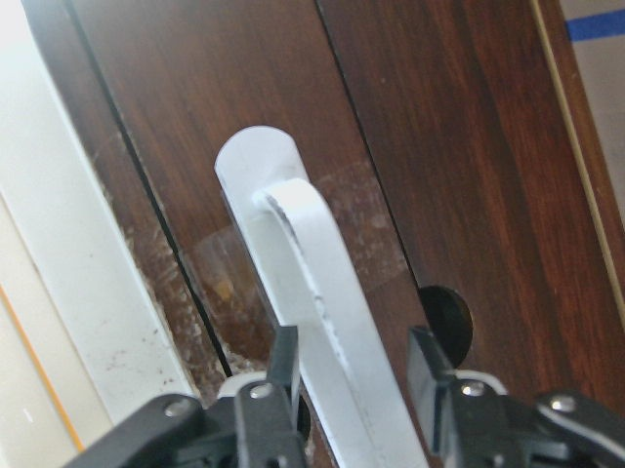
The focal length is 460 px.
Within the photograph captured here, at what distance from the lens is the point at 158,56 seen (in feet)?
0.484

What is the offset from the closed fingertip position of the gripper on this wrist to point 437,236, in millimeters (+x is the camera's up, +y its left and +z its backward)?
(37, -36, -26)

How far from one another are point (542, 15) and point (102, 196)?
192 mm

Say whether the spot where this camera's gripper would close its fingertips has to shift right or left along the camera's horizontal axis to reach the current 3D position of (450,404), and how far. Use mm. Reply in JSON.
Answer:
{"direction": "right", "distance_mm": 18}

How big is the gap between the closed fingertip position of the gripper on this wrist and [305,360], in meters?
0.018

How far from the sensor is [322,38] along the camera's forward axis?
16.6 cm

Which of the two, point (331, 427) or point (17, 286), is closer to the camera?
point (17, 286)

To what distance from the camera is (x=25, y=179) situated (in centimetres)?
14.0

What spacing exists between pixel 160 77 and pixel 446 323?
0.464ft

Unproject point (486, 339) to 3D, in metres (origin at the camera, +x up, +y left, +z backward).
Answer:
(-0.046, -0.071, -0.194)

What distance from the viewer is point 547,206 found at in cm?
20.1

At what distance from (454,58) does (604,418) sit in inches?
5.57

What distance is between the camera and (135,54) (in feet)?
0.477

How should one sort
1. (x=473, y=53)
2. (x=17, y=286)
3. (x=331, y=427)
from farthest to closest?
(x=473, y=53) > (x=331, y=427) > (x=17, y=286)

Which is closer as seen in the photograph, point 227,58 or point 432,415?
point 432,415

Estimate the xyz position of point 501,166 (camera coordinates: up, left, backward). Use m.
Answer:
(0.028, -0.077, -0.193)

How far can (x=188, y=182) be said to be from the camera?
151 mm

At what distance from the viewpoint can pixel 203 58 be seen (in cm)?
15.2

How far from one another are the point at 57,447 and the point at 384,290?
0.123 meters

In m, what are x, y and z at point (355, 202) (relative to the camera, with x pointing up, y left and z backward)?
(0.011, -0.013, -0.172)

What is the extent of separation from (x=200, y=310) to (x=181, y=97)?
71 millimetres

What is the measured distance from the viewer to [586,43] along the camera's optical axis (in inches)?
7.72

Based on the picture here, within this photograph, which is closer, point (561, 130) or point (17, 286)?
point (17, 286)

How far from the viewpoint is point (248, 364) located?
0.160 m

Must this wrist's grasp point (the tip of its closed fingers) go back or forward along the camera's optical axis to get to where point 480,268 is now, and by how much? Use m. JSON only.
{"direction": "forward", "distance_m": 0.033}

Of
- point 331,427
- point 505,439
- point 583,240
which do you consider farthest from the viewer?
point 583,240

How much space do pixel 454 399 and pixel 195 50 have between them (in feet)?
0.429
